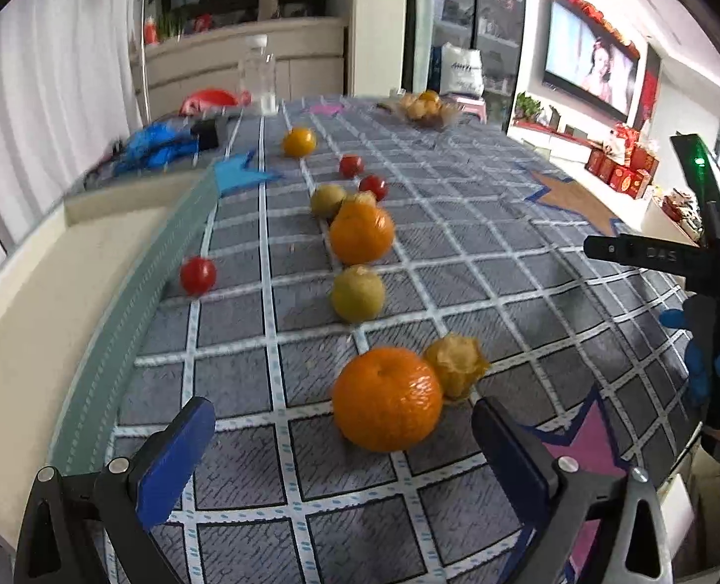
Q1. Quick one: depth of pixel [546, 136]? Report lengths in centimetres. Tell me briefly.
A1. The camera sees pixel [546, 136] at a depth of 211 centimetres.

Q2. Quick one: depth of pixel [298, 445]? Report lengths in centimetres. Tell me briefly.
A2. The camera sees pixel [298, 445] at a depth of 11 centimetres.

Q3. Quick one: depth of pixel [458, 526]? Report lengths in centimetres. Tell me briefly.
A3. The camera sees pixel [458, 526] at a depth of 8 centimetres.

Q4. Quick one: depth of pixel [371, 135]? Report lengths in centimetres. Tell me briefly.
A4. The camera sees pixel [371, 135] at a depth of 38 centimetres.

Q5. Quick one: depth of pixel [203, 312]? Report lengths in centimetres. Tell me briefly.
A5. The camera sees pixel [203, 312] at a depth of 15 centimetres.

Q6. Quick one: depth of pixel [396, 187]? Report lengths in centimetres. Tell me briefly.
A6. The camera sees pixel [396, 187] at a depth of 26 centimetres.

